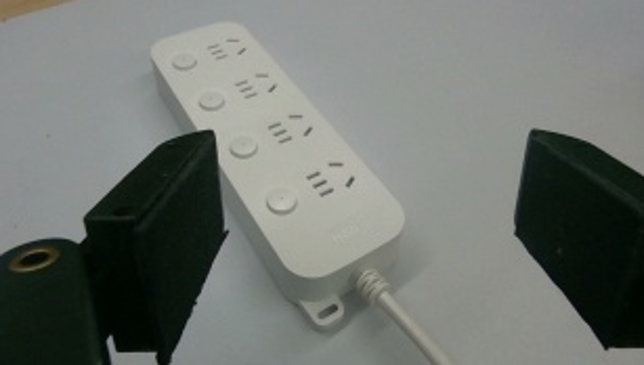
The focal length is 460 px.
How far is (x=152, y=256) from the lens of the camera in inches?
2.98

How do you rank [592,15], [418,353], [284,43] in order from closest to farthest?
[418,353] < [284,43] < [592,15]

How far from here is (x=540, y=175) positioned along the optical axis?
3.89 inches

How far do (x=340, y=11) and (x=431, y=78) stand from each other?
0.109 m

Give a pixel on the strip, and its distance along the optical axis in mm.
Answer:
(347, 235), 216 mm

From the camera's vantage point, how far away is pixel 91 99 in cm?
31.3

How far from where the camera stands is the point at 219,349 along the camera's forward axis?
0.216 metres

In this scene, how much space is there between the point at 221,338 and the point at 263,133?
109mm

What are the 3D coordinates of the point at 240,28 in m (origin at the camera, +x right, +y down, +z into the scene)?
(-0.056, -0.106, 0.315)

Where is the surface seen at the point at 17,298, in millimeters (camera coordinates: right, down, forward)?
(-42, 16, 65)

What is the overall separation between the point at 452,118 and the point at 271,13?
179mm

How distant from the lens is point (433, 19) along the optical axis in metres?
0.394

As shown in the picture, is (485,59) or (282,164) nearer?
(282,164)

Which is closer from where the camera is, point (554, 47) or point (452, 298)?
point (452, 298)

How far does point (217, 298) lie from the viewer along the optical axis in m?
0.230

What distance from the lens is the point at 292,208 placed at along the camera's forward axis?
0.224 meters

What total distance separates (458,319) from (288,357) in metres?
0.086

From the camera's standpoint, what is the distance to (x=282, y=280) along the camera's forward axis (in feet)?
0.727
